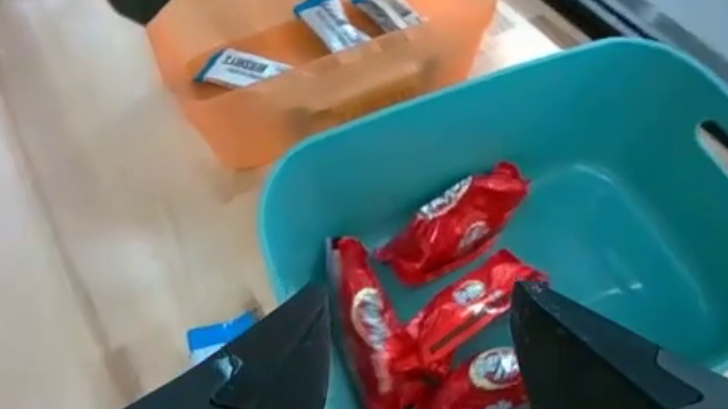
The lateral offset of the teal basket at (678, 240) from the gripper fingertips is fourteen centimetres right.
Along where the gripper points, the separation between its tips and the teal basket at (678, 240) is fifteen centimetres.
